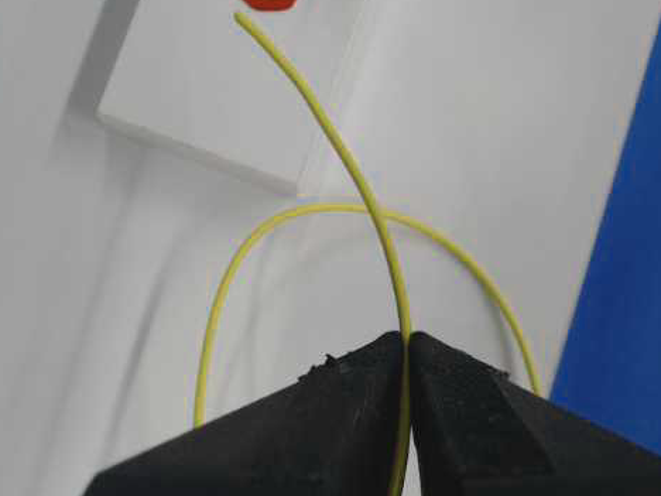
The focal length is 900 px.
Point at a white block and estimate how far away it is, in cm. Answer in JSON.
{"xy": [194, 88], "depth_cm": 23.1}
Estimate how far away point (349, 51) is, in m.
0.245
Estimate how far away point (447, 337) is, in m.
0.258
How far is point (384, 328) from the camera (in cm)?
25.4
